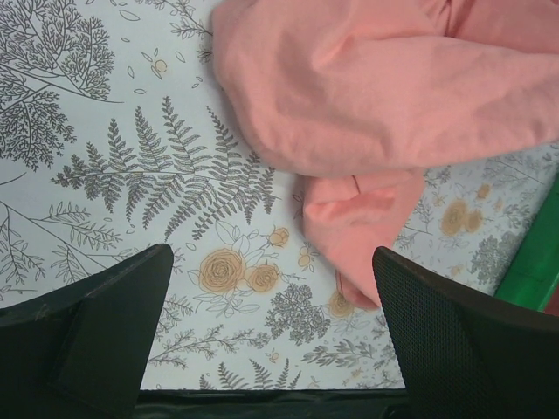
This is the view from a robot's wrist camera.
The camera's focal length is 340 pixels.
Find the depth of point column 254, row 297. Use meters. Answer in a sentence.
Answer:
Point column 254, row 297 is at a depth of 0.305 m.
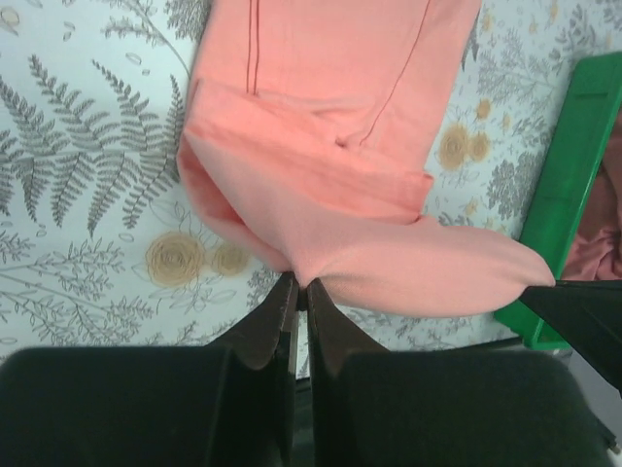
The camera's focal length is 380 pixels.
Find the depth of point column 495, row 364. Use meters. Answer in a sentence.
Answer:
Point column 495, row 364 is at a depth of 0.033 m.
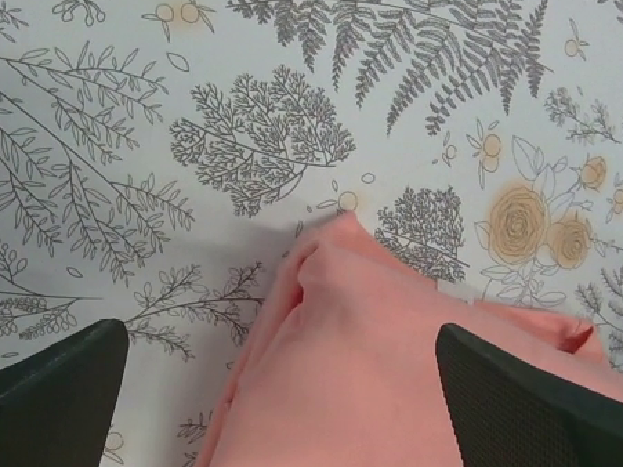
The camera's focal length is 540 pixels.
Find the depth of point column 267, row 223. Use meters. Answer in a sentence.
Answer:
Point column 267, row 223 is at a depth of 0.218 m.
